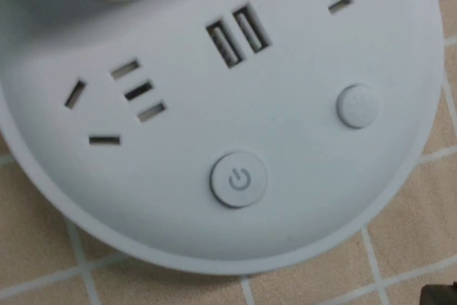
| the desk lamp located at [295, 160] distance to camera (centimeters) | 14 |
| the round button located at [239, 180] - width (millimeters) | 15 |
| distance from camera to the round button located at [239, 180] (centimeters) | 13 |
